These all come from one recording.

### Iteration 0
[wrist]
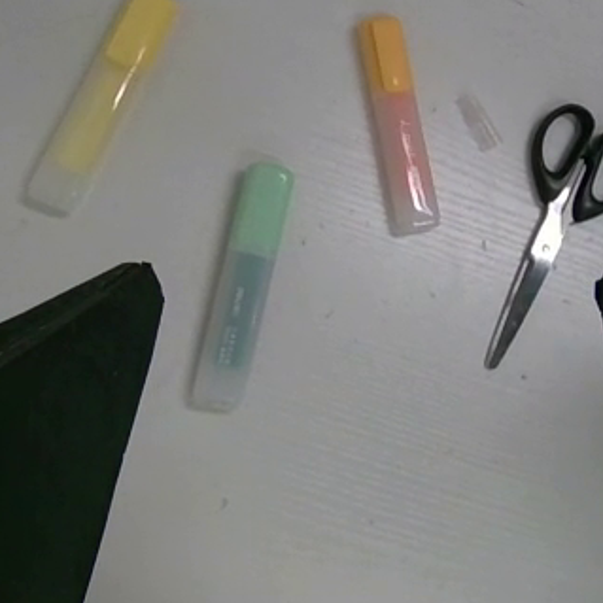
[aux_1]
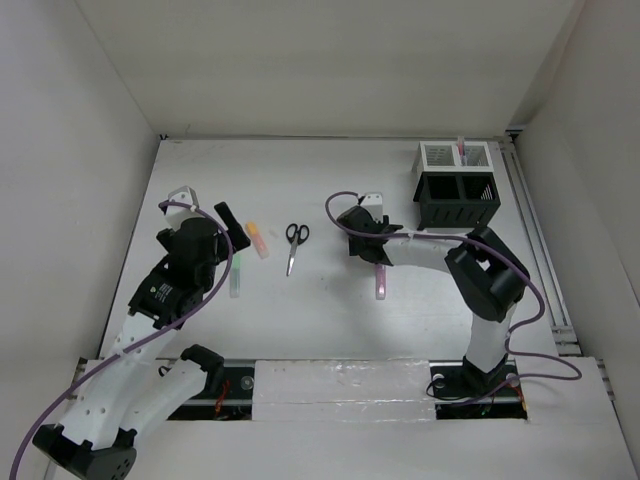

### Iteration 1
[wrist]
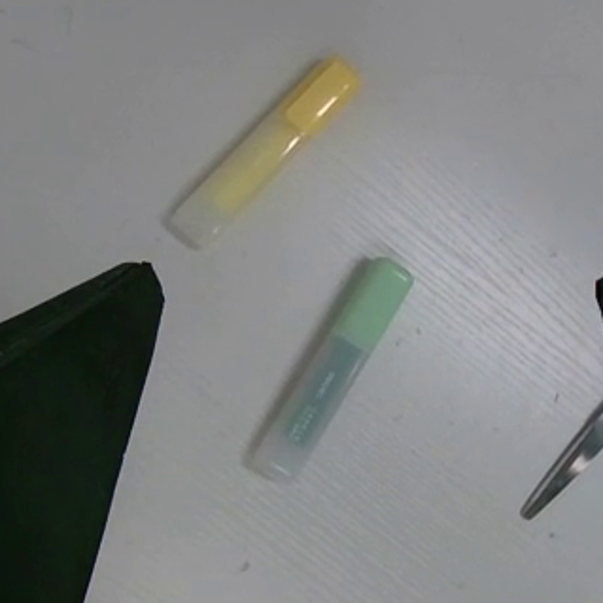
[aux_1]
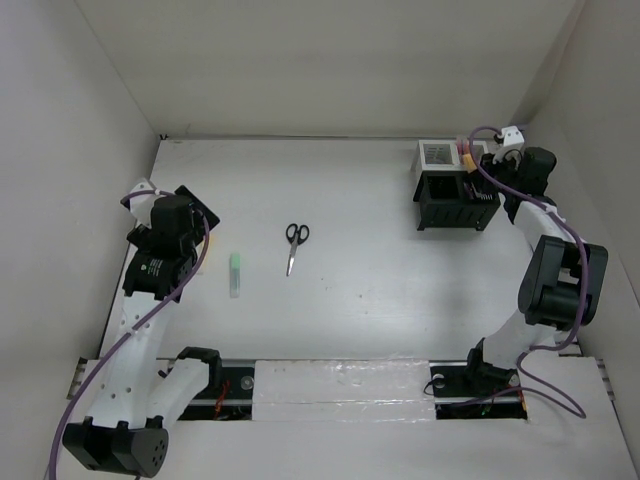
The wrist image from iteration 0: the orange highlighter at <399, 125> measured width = 2.5 centimetres
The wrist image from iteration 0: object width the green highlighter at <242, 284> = 2.5 centimetres
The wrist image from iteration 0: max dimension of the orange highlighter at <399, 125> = 11.7 centimetres
